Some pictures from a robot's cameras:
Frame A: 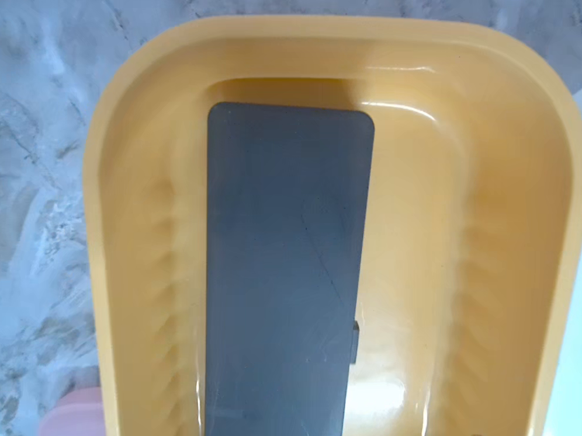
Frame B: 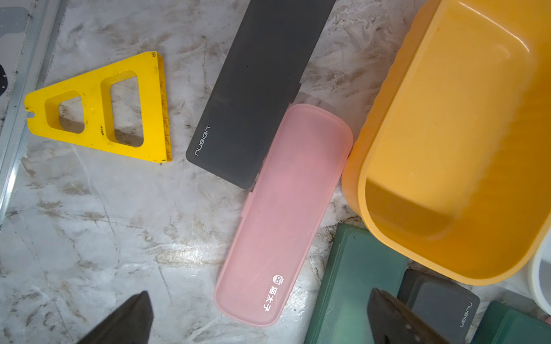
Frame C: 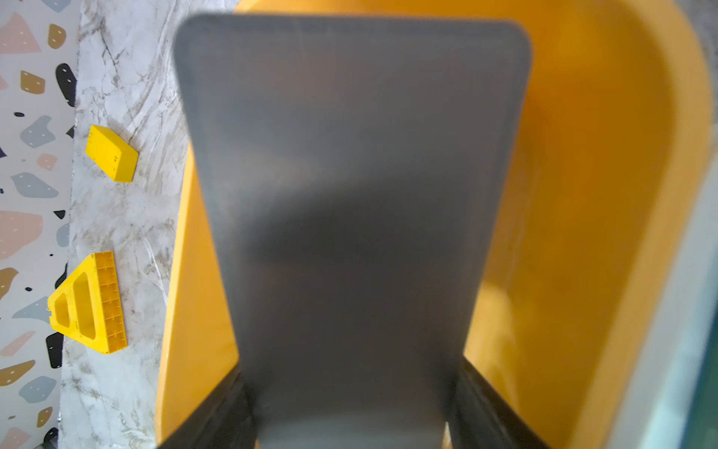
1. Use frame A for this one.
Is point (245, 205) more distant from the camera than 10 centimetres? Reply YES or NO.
YES.
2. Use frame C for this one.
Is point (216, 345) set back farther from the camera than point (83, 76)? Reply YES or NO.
NO.
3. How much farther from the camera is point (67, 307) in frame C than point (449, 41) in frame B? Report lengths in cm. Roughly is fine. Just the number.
5
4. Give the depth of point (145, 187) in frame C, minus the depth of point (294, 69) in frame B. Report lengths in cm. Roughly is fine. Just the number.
4
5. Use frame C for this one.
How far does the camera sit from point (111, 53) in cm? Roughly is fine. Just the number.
26
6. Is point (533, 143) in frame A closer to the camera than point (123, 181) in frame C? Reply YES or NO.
YES.
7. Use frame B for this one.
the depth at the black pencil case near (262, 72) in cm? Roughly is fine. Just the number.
20
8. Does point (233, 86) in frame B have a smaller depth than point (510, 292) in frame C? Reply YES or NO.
NO.
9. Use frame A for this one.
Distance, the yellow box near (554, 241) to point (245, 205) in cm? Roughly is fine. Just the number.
11
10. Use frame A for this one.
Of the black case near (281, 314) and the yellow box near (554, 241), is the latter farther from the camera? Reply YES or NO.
NO.
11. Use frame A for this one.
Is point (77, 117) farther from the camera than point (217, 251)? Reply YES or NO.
YES.
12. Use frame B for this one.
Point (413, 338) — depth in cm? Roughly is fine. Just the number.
7
